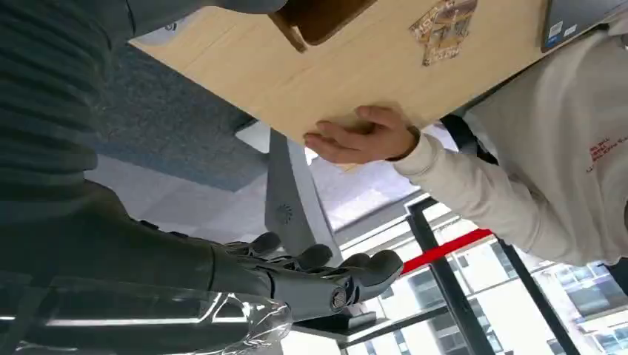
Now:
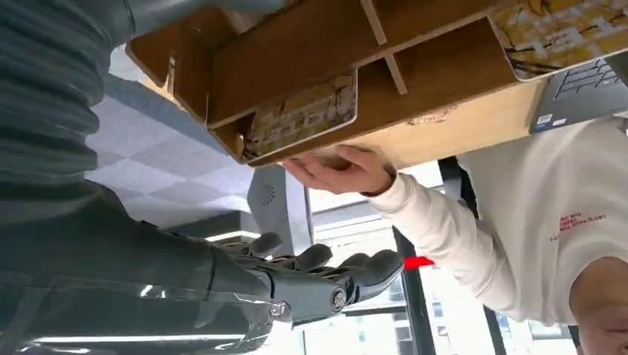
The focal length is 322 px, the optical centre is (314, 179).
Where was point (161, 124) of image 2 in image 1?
[164, 174]
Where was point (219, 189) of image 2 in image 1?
[232, 230]
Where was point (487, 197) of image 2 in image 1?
[507, 148]
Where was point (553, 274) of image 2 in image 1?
[601, 205]
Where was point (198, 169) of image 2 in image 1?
[208, 214]
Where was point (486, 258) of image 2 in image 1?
[527, 206]
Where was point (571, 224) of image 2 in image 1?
[602, 152]
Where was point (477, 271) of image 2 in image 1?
[522, 222]
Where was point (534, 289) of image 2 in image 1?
[586, 226]
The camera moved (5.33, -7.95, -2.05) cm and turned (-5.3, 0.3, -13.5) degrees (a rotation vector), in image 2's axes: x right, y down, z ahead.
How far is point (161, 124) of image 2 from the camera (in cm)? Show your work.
Same point in image 1: (164, 174)
Lens distortion: small
Corrected for the turn = (164, 174) rotated by (5.3, -0.3, 13.5) degrees = (169, 109)
Parallax in y = 109 - 124 = -15 px
Pixels from centre = 109 - 179 = -70 px
Depth = (focal length * move down - pixels from centre * move ahead) / parallax = (322 * (-7.95) - (-70) * (-2.05)) / (-15) = (-2559.9 - 143.5) / (-15) = -2703.4 / (-15) = 180.2 cm
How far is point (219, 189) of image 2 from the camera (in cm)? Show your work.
Same point in image 1: (232, 230)
Lens distortion: small
Corrected for the turn = (232, 230) rotated by (5.3, -0.3, 13.5) degrees = (225, 180)
Parallax in y = 180 - 189 = -9 px, too small to triangulate
Depth: about 285.5 cm
